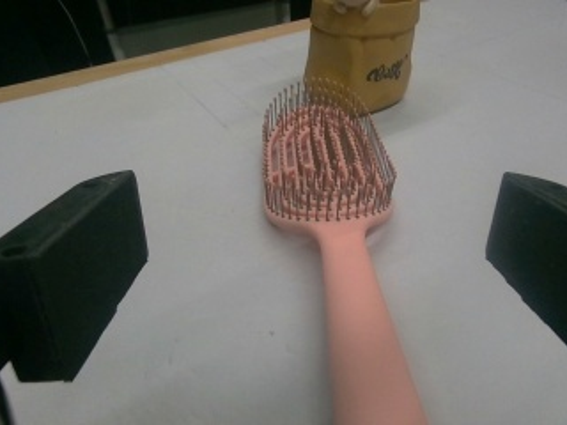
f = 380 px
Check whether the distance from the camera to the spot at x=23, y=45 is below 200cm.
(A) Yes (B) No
A
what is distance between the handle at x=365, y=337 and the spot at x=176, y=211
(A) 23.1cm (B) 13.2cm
B
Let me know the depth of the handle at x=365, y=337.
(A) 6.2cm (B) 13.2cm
B
